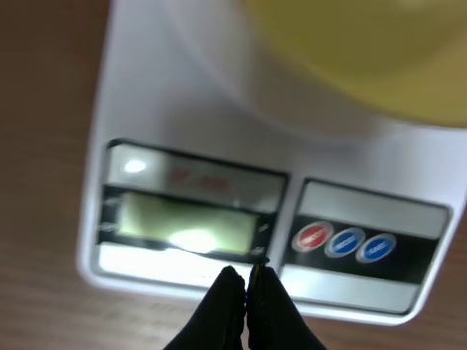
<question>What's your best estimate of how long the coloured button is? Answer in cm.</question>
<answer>1.6 centimeters</answer>
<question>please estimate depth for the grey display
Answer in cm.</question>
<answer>12.2 centimeters</answer>
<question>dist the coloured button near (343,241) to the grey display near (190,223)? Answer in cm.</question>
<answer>6.3 centimeters</answer>
